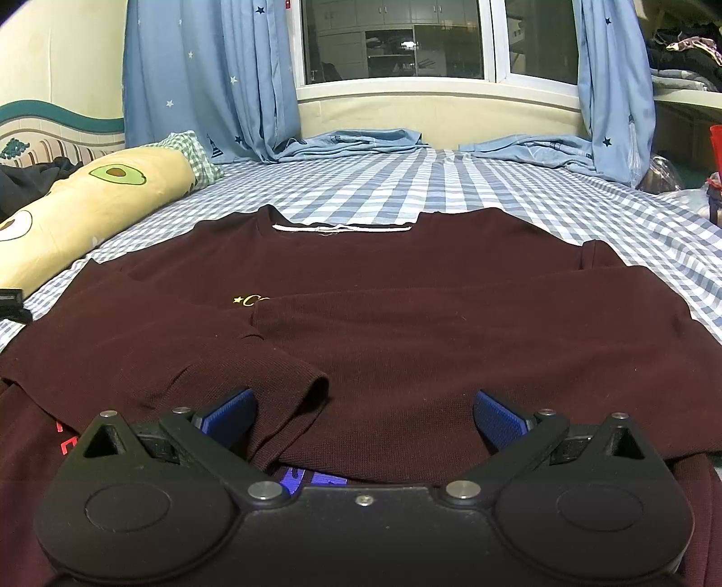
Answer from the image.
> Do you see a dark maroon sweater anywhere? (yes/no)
yes
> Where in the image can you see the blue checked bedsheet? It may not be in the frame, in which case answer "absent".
<451, 180>
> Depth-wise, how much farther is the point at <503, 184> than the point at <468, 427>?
47.9 cm
